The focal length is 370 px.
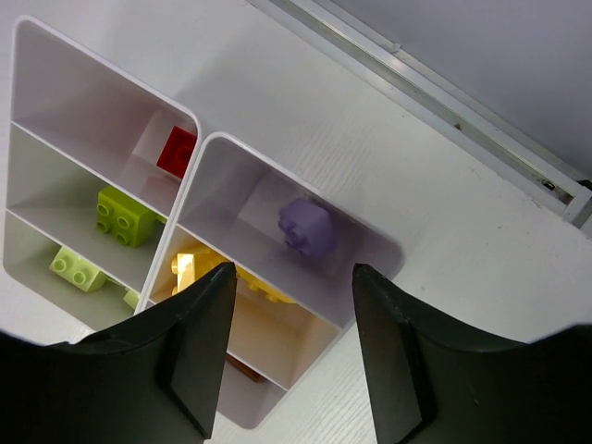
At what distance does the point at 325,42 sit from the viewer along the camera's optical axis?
0.287m

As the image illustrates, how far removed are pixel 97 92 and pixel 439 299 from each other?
26.9cm

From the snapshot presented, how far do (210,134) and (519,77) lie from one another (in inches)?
8.58

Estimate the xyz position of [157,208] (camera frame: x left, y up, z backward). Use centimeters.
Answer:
(6.4, 0.6, -17.3)

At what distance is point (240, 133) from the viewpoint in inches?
10.99

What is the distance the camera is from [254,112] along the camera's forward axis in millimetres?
278

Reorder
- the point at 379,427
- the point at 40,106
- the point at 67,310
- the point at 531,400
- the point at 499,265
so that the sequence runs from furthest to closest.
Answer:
1. the point at 499,265
2. the point at 67,310
3. the point at 40,106
4. the point at 379,427
5. the point at 531,400

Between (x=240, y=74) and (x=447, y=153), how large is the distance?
166mm

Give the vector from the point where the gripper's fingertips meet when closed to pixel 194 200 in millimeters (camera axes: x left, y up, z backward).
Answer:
(46, 30, -24)

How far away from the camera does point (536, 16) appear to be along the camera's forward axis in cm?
19.6

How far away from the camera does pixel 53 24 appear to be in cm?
28.7

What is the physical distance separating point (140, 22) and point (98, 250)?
18.4cm

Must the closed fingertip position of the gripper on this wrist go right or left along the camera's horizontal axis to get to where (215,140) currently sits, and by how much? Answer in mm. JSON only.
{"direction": "left", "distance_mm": 32}

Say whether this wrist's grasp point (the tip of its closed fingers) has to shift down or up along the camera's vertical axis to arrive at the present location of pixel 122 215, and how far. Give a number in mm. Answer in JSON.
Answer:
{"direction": "up", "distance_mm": 24}

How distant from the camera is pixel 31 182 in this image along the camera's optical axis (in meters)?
0.205

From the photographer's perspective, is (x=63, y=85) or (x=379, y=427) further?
(x=63, y=85)

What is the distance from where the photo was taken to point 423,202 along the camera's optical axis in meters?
0.271

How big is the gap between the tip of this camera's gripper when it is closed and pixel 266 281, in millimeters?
24

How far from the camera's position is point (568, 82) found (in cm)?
22.5

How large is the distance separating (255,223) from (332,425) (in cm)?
16.9

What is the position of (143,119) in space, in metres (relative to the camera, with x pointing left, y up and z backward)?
(0.112, 0.076, -0.272)

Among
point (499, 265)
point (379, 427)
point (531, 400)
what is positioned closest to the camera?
point (531, 400)

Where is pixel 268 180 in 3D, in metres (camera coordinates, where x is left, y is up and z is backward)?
(0.018, 0.030, -0.275)

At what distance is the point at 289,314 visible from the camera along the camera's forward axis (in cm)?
26.8

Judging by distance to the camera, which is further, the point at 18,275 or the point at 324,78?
the point at 324,78
